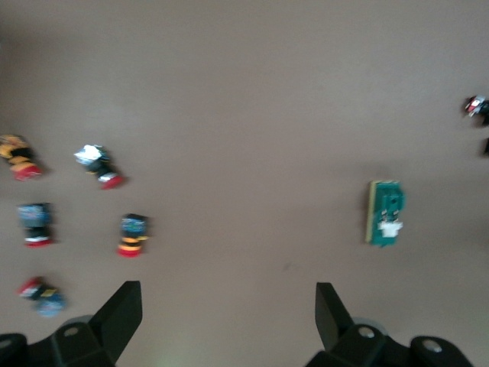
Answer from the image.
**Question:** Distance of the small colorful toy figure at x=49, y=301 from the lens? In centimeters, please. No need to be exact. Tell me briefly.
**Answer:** Roughly 55 cm.

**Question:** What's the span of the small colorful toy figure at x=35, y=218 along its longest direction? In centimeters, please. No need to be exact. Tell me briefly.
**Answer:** It measures roughly 8 cm.

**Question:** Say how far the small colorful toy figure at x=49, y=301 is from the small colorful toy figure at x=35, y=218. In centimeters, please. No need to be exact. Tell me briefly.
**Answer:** Close to 16 cm.

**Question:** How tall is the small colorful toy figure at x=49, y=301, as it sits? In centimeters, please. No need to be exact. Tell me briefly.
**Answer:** Its top is 3 cm up.

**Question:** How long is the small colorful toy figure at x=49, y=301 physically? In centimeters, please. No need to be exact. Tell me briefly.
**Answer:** Roughly 8 cm.

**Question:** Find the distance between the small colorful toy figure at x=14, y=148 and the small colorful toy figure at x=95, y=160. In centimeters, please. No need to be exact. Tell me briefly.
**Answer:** The distance is about 14 cm.

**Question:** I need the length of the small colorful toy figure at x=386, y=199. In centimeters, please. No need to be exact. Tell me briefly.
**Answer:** 13 cm or so.

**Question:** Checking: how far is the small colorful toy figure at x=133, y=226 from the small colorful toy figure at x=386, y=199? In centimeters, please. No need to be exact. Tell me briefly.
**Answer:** approx 46 cm

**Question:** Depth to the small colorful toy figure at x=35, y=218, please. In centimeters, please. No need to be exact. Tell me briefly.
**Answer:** The small colorful toy figure at x=35, y=218 sits about 52 cm away.

